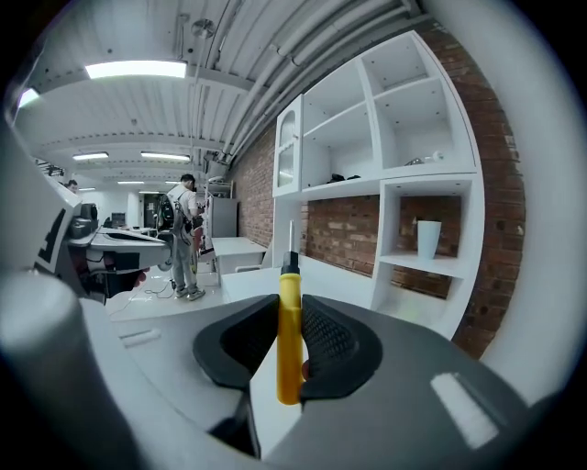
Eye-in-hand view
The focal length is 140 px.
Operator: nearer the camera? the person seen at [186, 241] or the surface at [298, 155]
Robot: surface at [298, 155]
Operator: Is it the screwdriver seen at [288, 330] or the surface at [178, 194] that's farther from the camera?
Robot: surface at [178, 194]
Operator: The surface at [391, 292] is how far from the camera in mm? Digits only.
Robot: 526
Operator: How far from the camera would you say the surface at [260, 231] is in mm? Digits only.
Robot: 1990
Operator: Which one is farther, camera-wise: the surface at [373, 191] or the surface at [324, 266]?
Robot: surface at [324, 266]
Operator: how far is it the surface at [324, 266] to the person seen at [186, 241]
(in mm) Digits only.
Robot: 1633
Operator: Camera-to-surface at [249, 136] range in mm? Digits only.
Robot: 2051
